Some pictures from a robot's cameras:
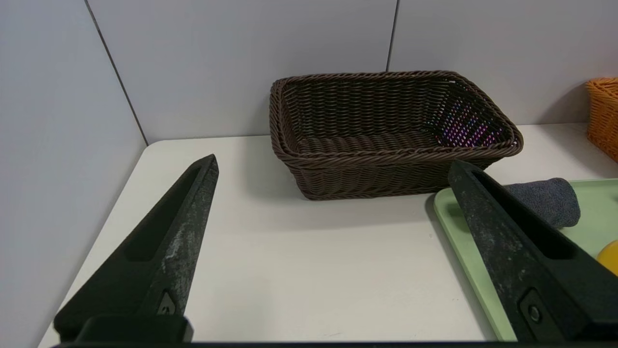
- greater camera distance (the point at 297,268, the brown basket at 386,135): The brown basket at 386,135.
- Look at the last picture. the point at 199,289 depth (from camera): 32.8 centimetres.
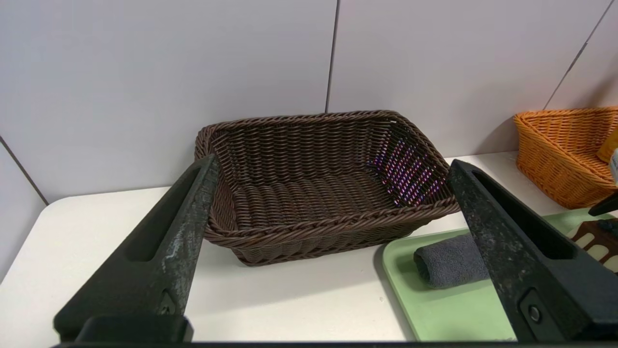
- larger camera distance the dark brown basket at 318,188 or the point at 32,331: The dark brown basket at 318,188.
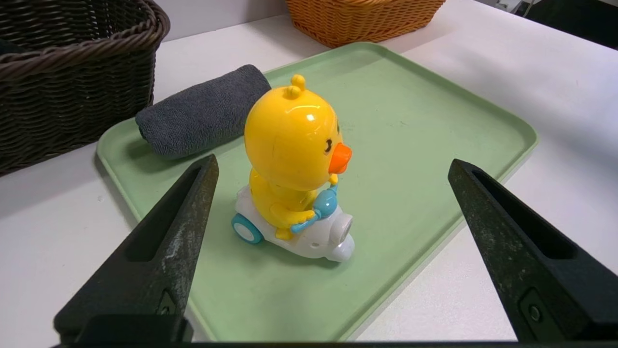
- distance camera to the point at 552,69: 46.9 centimetres.
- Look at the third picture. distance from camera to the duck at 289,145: 15.2 centimetres.
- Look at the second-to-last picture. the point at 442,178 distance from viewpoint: 37.7 centimetres.
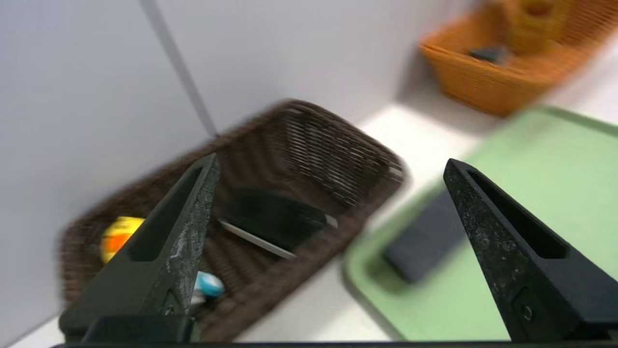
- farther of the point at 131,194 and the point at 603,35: The point at 603,35.
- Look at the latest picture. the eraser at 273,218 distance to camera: 33.5 centimetres.
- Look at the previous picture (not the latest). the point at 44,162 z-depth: 26.4 centimetres.
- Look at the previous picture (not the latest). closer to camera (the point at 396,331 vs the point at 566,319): The point at 566,319.
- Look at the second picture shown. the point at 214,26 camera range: 34.4 centimetres.
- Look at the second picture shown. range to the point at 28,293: 33.4 centimetres.
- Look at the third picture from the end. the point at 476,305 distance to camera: 34.9 centimetres.
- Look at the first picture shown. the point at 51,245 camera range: 31.2 centimetres.
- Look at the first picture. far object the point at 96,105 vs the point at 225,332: The point at 96,105.
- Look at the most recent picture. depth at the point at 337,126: 33.7 centimetres.
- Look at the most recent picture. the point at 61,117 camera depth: 26.5 centimetres.
